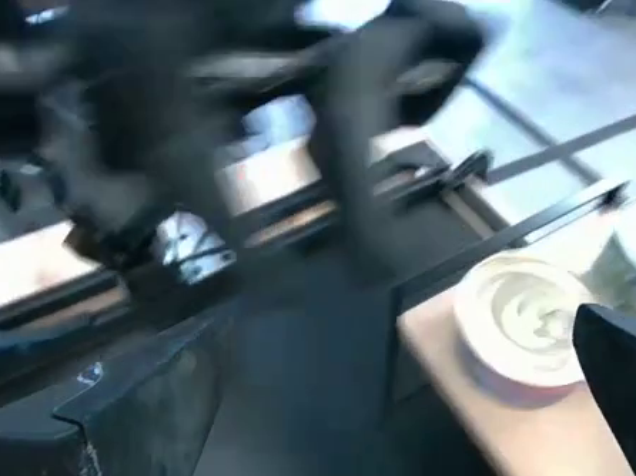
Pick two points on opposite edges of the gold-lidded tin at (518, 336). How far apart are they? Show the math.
True size ≈ 9.1 cm
Opposite edges: (510, 404), (528, 257)
Size in the image = √((528 - 510)² + (404 - 257)²) = 148 px
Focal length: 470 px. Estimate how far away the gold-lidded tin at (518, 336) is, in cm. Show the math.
Depth = focal length × true size / size in the image = 470 × 9.1 / 148 = 28.9 cm
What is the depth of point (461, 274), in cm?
31.4
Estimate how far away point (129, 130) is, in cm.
13.1
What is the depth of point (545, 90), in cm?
223.5
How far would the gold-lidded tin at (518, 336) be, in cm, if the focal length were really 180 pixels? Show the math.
Depth = focal length × true size / size in the image = 180 × 9.1 / 148 = 11.1 cm
